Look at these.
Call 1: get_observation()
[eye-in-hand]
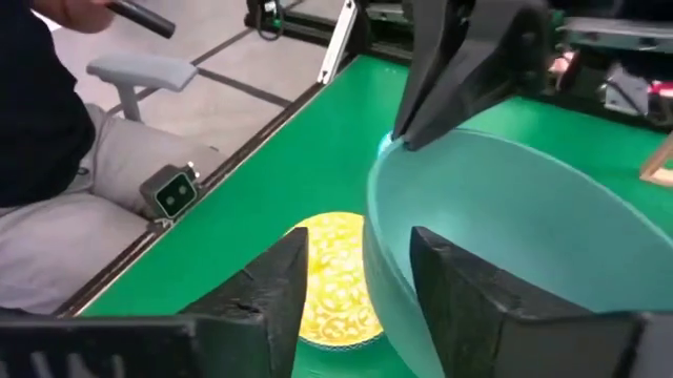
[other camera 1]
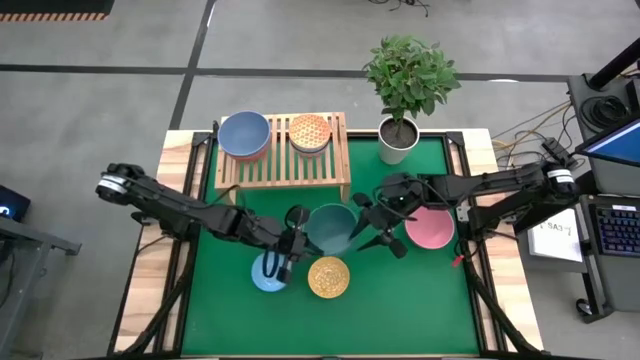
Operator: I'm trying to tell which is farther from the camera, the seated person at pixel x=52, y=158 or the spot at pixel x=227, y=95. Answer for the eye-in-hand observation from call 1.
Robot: The more distant is the spot at pixel x=227, y=95.
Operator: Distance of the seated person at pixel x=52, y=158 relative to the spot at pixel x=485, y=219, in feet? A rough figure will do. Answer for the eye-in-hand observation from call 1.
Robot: I get 2 ft.
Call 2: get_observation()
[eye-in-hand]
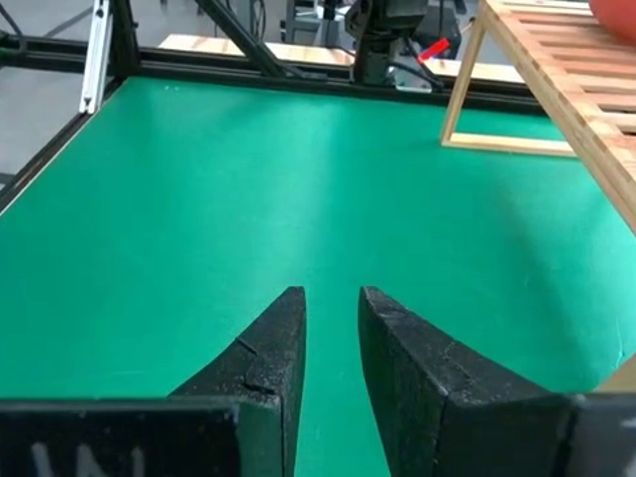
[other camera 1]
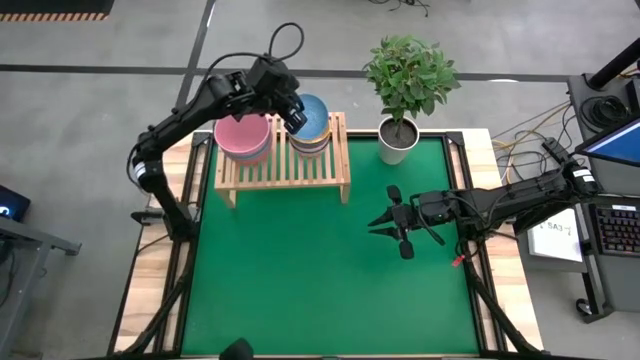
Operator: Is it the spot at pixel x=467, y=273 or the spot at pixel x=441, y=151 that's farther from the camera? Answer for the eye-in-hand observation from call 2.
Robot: the spot at pixel x=441, y=151
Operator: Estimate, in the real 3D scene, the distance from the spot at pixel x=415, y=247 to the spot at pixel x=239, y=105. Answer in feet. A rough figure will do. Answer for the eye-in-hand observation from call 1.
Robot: Close to 7 ft.
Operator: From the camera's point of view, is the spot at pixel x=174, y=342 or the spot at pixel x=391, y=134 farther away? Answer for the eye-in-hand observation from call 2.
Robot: Looks like the spot at pixel x=391, y=134.
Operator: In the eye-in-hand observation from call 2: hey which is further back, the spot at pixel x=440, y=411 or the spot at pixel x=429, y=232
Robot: The spot at pixel x=429, y=232.
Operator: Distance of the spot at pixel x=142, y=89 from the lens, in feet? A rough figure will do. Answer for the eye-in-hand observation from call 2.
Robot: The camera is 2 ft from the spot at pixel x=142, y=89.
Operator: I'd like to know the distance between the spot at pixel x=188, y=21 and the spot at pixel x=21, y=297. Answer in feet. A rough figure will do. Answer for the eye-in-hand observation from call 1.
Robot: Looks like 10 ft.
